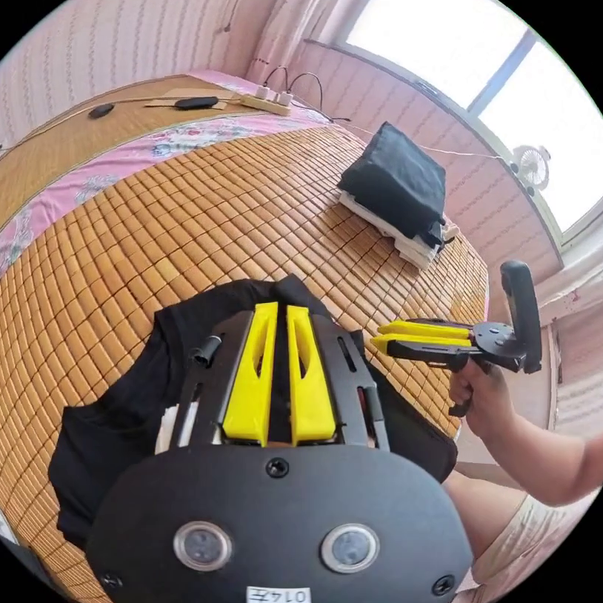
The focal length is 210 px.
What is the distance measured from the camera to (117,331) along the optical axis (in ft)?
0.62

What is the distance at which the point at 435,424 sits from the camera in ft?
1.00

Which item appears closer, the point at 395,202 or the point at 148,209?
the point at 148,209

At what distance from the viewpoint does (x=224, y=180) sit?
1.139 ft

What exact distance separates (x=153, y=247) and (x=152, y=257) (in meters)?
0.02

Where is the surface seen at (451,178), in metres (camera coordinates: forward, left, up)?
(0.874, -0.848, 0.681)

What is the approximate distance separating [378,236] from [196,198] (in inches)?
14.38

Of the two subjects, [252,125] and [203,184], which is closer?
[203,184]

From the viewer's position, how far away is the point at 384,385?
0.29 metres

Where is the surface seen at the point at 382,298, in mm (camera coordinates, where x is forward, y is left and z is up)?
(352, -143, 6)

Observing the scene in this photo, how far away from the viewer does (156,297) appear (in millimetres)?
224

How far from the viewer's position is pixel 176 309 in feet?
0.72

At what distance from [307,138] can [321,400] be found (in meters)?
0.74

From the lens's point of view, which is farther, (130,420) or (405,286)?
(405,286)

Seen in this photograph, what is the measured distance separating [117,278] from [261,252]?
8.34 inches

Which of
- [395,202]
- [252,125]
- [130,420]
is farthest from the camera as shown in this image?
[252,125]

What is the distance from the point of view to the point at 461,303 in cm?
48.3

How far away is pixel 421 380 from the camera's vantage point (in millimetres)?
329

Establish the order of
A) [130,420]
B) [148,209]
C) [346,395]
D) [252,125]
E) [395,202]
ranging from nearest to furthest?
[346,395]
[130,420]
[148,209]
[395,202]
[252,125]

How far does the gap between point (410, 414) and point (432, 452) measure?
108mm

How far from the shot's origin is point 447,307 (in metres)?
0.43

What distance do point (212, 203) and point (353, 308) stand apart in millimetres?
292

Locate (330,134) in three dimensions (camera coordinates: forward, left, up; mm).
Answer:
(638, -122, 628)
